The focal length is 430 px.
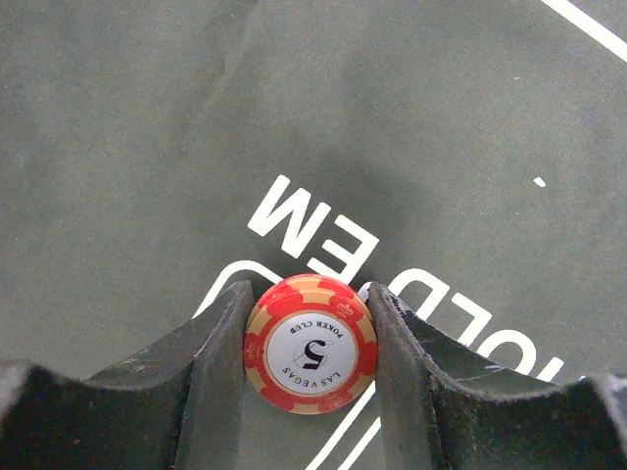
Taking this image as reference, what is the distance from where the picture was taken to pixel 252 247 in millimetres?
151

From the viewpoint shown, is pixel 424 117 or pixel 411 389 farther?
pixel 424 117

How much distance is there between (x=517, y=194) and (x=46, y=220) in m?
0.17

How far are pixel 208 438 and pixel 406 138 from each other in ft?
0.35

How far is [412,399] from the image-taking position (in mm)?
87

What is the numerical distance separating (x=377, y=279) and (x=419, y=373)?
71mm

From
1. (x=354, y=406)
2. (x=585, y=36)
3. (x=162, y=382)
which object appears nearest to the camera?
(x=162, y=382)

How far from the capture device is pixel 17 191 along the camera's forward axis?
152 mm

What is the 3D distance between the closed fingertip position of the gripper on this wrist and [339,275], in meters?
0.02

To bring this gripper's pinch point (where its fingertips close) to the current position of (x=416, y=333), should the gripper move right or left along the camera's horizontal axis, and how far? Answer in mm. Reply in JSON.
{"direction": "right", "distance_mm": 25}

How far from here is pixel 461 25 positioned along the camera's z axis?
0.446 ft

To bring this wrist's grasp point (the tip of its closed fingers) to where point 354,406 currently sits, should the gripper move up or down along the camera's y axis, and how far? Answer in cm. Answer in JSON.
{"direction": "down", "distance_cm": 3.7}

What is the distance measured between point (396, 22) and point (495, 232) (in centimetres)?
7.7

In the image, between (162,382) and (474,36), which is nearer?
(162,382)

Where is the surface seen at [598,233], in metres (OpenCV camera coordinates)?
(0.097, 0.000, 0.144)

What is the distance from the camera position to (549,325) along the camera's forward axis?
15.0cm

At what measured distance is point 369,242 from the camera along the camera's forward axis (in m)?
0.15

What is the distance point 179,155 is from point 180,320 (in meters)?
0.06

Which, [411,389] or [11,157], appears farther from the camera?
[11,157]

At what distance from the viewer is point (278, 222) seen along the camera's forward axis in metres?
0.15

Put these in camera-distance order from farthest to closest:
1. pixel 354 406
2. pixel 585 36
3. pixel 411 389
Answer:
pixel 354 406 → pixel 585 36 → pixel 411 389

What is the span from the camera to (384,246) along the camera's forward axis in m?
0.15

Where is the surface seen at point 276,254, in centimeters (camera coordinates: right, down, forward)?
(-1.3, 0.7, 15.1)

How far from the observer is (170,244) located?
15.3 centimetres

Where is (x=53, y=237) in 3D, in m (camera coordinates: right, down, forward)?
(-0.095, 0.001, 0.154)

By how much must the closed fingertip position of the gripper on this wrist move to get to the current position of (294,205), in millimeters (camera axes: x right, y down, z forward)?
(-5, -38, 0)
